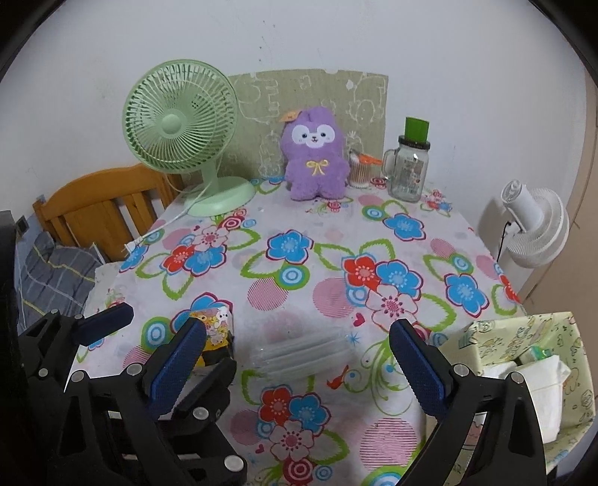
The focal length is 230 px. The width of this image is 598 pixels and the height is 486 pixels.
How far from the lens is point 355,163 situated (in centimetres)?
49.0

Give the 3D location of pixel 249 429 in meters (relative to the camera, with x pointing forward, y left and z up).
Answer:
(0.174, 0.047, -0.168)

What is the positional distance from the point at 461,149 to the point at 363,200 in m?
0.394

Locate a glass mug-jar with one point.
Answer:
[407, 172]

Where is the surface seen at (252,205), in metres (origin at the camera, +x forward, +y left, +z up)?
(0.485, 0.098, 0.110)

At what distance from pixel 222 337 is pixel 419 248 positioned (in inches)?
13.10

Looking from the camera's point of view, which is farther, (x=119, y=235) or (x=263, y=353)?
(x=119, y=235)

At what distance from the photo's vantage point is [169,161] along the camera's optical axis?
0.341 meters

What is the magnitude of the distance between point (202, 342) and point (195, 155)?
0.356m

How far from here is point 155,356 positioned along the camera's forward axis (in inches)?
2.94

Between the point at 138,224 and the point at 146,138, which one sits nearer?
the point at 146,138

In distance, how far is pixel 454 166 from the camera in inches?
21.17

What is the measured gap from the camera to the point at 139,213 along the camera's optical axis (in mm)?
625

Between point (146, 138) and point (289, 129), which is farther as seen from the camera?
point (289, 129)

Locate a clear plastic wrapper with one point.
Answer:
(303,355)

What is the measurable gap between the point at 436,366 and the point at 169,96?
0.441 m

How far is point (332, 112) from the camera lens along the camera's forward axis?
0.482 meters

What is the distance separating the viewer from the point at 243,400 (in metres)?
0.196

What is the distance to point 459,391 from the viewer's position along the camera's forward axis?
0.052 meters

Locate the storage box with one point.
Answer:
[561,336]

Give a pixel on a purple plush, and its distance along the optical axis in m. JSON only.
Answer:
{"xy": [316, 147], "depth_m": 0.440}
